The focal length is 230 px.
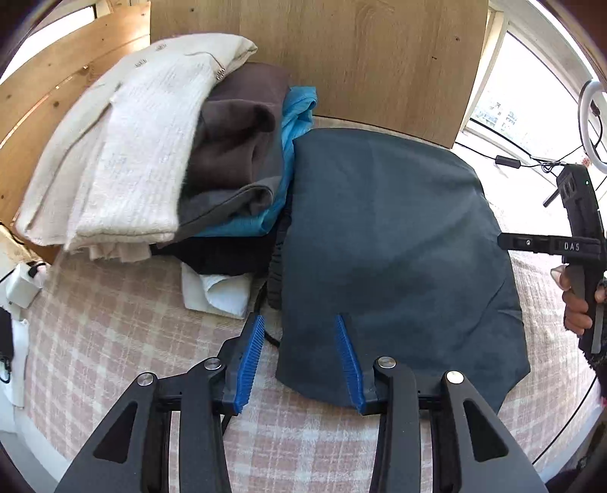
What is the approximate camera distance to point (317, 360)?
0.451ft

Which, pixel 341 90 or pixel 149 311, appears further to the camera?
pixel 341 90

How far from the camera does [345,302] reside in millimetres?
143

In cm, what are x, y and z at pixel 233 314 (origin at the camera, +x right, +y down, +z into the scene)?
(-4.9, 4.3, 16.6)

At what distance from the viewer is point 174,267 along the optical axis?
0.184 m

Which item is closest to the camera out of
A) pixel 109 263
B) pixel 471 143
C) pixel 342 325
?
pixel 342 325

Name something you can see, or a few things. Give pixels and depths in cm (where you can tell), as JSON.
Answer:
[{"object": "wooden board", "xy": [323, 57], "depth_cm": 25.9}, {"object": "checked bed cover", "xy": [113, 341], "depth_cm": 14.8}, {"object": "dark blue garment", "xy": [390, 242]}]

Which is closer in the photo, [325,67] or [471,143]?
[325,67]

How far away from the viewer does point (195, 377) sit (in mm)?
63

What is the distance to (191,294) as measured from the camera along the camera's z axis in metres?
0.171

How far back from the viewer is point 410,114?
1.038 feet

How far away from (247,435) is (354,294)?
0.416 feet

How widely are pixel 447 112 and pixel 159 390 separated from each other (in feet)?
1.615

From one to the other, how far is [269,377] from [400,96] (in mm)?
426

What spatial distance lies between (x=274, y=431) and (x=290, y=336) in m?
0.075

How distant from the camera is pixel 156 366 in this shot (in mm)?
145

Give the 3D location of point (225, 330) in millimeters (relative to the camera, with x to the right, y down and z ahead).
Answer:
(-56, 55, 164)

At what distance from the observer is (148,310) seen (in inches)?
6.48
